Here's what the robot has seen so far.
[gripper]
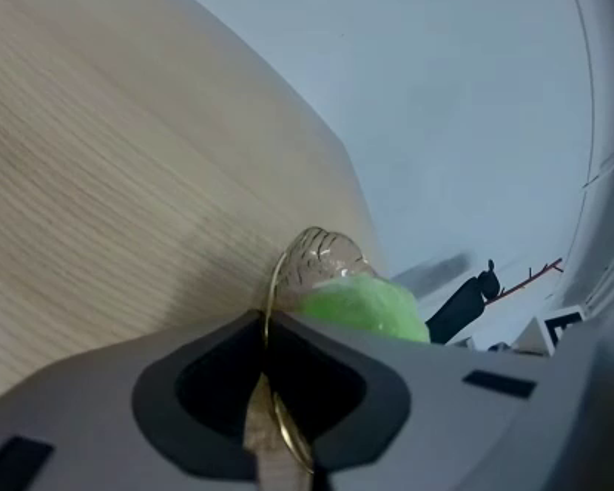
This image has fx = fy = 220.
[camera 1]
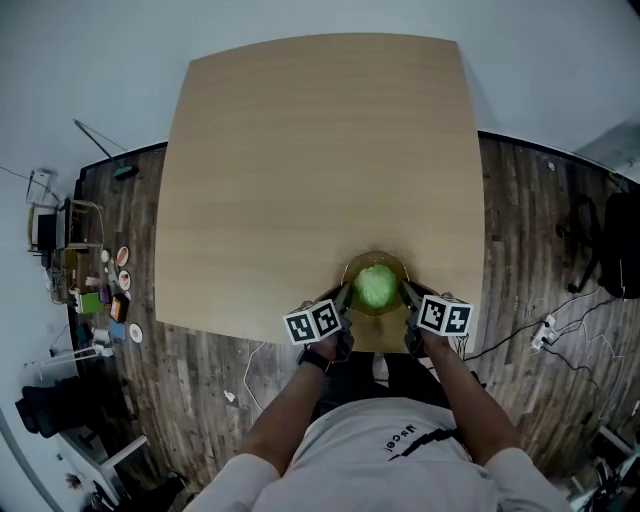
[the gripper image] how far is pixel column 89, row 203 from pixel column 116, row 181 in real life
1.0in.
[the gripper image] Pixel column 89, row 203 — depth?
3.3in.
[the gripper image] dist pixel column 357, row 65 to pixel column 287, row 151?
22.6in.
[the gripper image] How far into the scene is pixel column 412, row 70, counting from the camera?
24.7in.
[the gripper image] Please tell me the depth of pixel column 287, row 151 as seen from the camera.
13.2in.
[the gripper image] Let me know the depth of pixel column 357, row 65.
24.2in.
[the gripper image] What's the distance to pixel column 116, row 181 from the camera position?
3.9in.
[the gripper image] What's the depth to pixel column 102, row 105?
3.9in.
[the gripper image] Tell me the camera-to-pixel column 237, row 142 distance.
9.0in.
